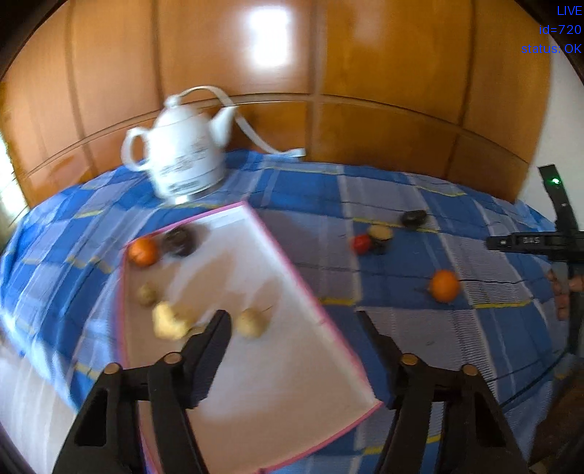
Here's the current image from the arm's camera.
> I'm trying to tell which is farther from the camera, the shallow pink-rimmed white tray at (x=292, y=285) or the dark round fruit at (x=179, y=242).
the dark round fruit
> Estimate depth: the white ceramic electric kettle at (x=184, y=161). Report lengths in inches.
about 12.8 inches
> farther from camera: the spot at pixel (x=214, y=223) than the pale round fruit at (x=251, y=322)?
yes
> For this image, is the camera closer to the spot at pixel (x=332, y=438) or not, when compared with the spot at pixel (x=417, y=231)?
yes
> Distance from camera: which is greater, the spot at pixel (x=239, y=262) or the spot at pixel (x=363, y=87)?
the spot at pixel (x=363, y=87)
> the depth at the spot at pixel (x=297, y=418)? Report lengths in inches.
about 5.8 inches
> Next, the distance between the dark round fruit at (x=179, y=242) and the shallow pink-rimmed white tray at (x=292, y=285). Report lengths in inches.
about 6.1 inches
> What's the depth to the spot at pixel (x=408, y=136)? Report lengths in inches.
about 17.3 inches
